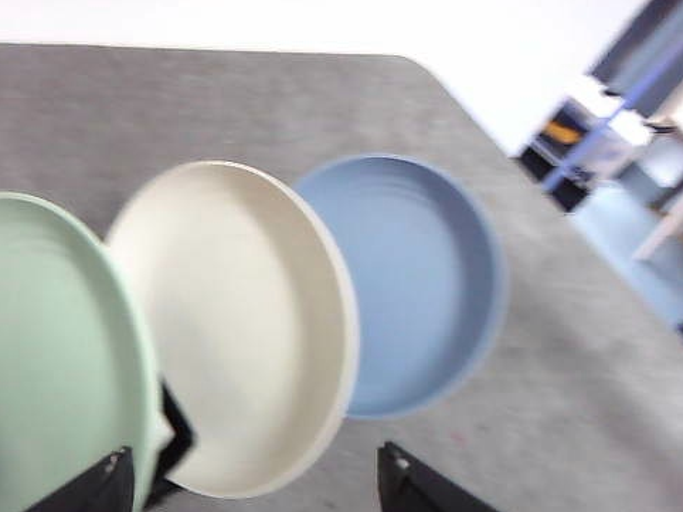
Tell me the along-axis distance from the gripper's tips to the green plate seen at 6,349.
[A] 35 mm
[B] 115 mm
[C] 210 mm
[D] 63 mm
C
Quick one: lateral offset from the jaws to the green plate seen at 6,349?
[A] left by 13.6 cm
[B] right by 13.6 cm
A
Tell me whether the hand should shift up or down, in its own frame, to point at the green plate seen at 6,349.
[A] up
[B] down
B
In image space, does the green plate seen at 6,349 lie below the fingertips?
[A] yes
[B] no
B
